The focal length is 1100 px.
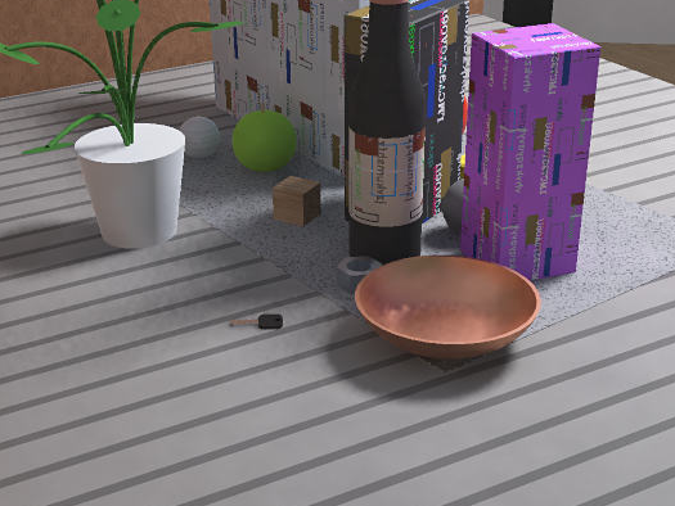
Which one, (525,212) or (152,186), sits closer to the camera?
(525,212)

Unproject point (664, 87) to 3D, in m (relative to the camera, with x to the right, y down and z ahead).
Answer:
(0.380, -0.192, 1.316)

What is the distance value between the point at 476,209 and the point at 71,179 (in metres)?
0.426

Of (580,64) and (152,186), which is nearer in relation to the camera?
(580,64)

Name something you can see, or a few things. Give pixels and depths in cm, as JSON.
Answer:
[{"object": "block", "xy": [297, 200], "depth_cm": 97.8}, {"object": "box", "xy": [527, 148], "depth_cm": 83.6}, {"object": "key", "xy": [261, 321], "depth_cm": 83.2}, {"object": "ball", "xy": [199, 138], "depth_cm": 110.7}]

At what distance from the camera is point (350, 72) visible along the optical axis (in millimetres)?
931

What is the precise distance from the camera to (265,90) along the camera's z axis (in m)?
1.168

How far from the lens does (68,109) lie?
1.278m

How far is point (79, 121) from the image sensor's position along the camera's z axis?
32.11 inches

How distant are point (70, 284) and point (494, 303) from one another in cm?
34.2

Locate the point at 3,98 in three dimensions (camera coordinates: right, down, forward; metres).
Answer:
(-0.401, -0.186, 1.319)

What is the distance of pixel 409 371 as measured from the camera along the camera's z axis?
77.4cm

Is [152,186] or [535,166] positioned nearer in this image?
[535,166]

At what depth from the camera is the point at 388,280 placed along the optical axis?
0.845m

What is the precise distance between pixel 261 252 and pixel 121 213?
12.3 cm

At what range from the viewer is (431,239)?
96.1cm

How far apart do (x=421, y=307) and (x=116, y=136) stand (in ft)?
1.027

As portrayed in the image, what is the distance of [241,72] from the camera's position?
1203 mm
